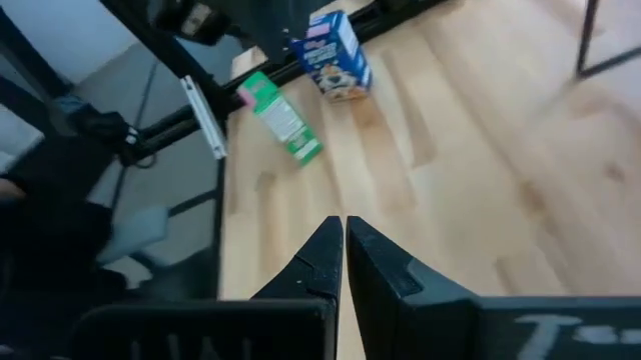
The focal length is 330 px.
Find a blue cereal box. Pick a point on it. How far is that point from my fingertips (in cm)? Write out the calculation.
Where the fingertips would meet: pixel (350, 232), depth ≈ 10.9 cm
Blue cereal box: pixel (331, 53), depth ≈ 43.3 cm
Forward = object depth - fingertip depth = 43.3 - 10.9 = 32.4 cm
Right of the fingertips ≈ 0.6 cm
Down from the fingertips ≈ -18.4 cm
Straight-line distance = sqrt(forward^2 + right^2 + down^2) = sqrt(32.4^2 + 0.6^2 + (-18.4)^2) = 37.3 cm
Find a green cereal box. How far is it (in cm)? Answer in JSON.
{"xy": [258, 93], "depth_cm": 39.8}
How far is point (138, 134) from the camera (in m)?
0.704
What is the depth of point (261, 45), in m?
0.190
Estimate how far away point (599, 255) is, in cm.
26.6
